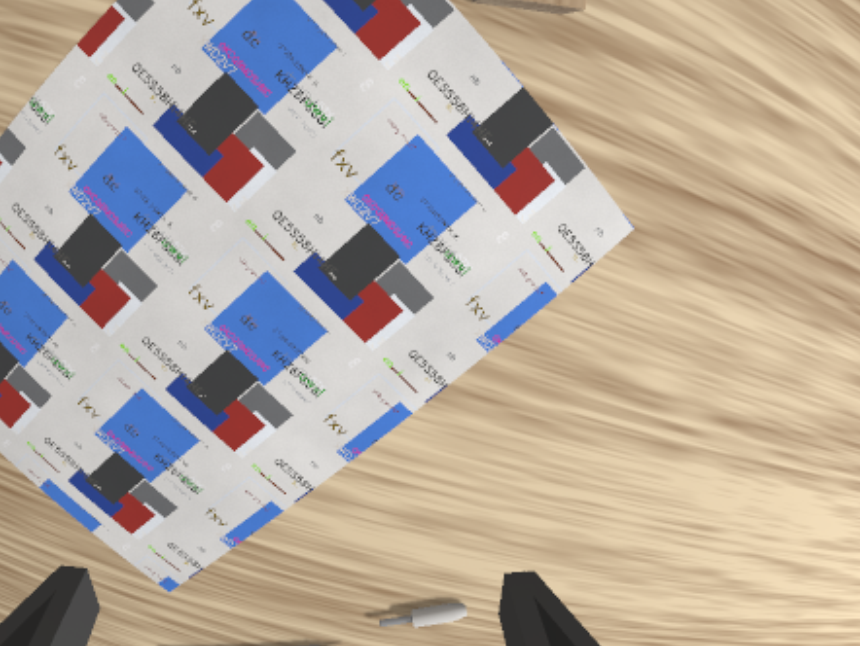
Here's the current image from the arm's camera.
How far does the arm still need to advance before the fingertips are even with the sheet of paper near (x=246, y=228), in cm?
Close to 18.7 centimeters.
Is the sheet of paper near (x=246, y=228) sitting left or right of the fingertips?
It's left for the sheet of paper near (x=246, y=228).
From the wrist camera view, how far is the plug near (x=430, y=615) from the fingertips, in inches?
Something like 10.6 inches.
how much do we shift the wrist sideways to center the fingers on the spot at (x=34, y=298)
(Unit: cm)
About 13.2 centimeters to the left.
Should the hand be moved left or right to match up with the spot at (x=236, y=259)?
Easy: left.
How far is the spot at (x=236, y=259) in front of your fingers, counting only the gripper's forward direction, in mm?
The spot at (x=236, y=259) is 187 millimeters ahead.
